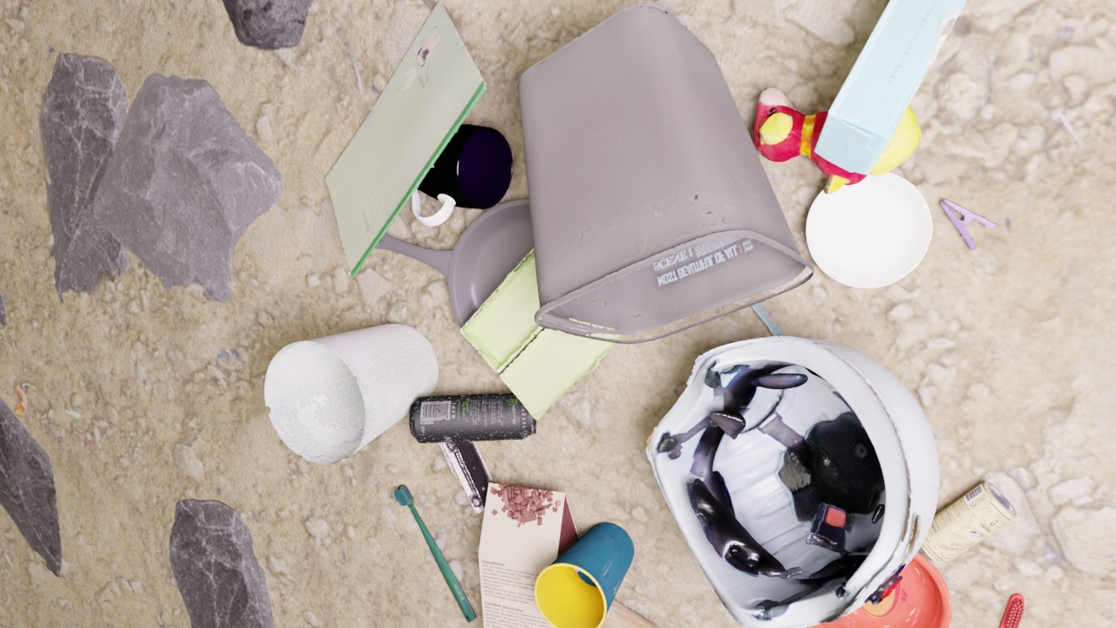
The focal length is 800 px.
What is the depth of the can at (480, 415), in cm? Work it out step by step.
Edge pixels: (409, 426), (536, 420)
Real span ≈ 14.1 cm
Apparent span = √((536 − 409)² + (426 − 420)²) = 127 px
Depth = focal length × real span ÷ apparent span = 800 × 14.1 ÷ 127 = 88.8 cm
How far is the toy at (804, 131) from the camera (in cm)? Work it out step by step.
Edge pixels: (753, 131), (916, 149)
Real span ≈ 14.2 cm
Apparent span = √((916 − 753)² + (149 − 131)²) = 164 px
Depth = focal length × real span ÷ apparent span = 800 × 14.2 ÷ 164 = 69.3 cm
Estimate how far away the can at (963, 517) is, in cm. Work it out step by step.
Edge pixels: (922, 551), (1004, 495)
Real span ≈ 9.0 cm
Apparent span = √((1004 − 922)² + (551 − 495)²) = 99 px
Depth = focal length × real span ÷ apparent span = 800 × 9.0 ÷ 99 = 72.7 cm
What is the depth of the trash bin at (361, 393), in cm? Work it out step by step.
Edge pixels: (264, 381), (438, 380)
Real span ≈ 19.6 cm
Apparent span = √((438 − 264)² + (381 − 380)²) = 174 px
Depth = focal length × real span ÷ apparent span = 800 × 19.6 ÷ 174 = 90.1 cm
